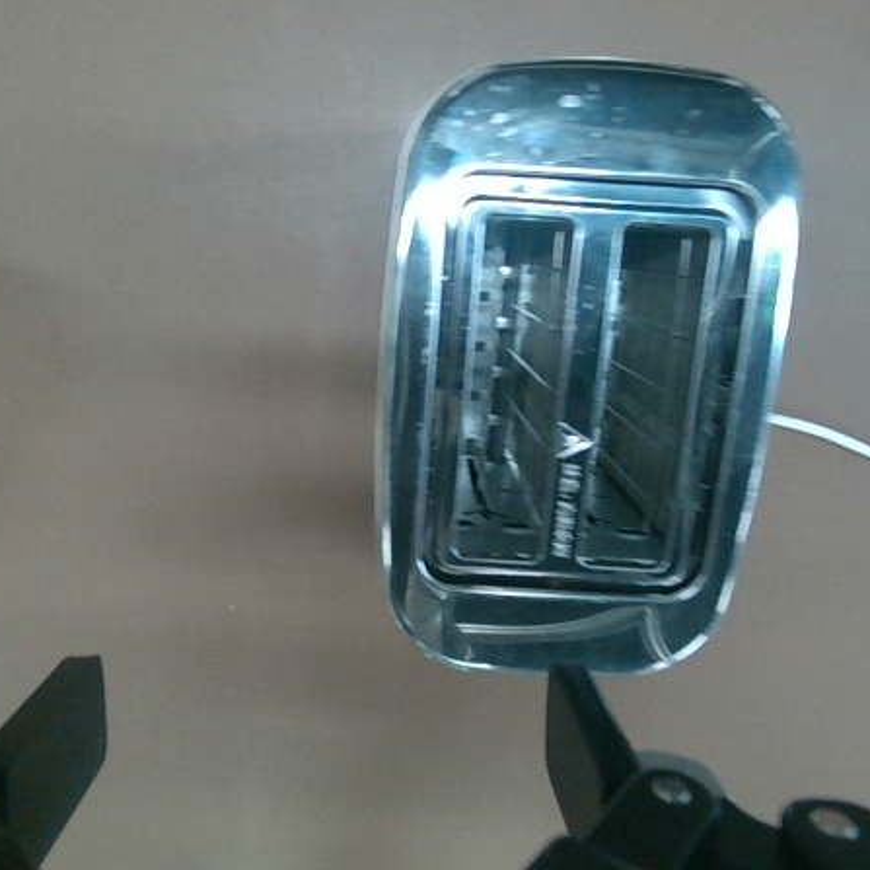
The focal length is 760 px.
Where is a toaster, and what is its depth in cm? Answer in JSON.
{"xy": [590, 425], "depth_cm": 30.2}
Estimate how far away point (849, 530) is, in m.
0.50
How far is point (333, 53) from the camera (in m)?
0.44
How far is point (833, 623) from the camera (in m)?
0.51
